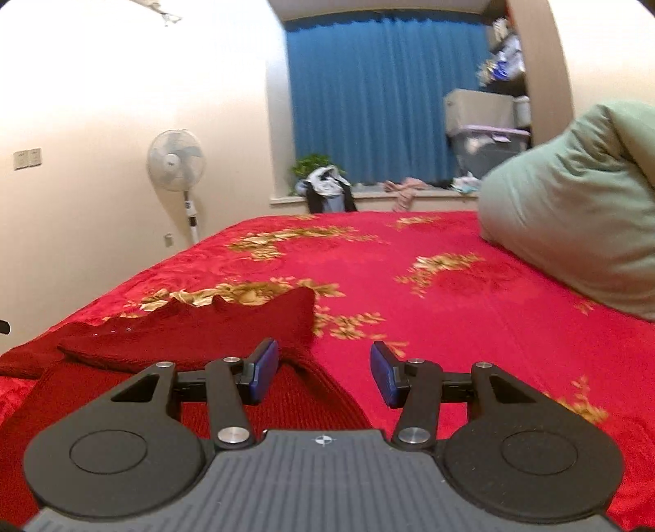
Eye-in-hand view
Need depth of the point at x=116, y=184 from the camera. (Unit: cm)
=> The depth is 153.2 cm.
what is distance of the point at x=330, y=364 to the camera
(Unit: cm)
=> The camera is 39.3 cm from the point at x=330, y=364.
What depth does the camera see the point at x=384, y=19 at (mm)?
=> I'd say 1987 mm.
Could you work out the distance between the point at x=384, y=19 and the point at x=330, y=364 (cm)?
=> About 293.7 cm, straight-line.
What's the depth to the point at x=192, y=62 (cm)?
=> 179.6 cm from the camera.
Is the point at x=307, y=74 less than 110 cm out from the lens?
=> nope
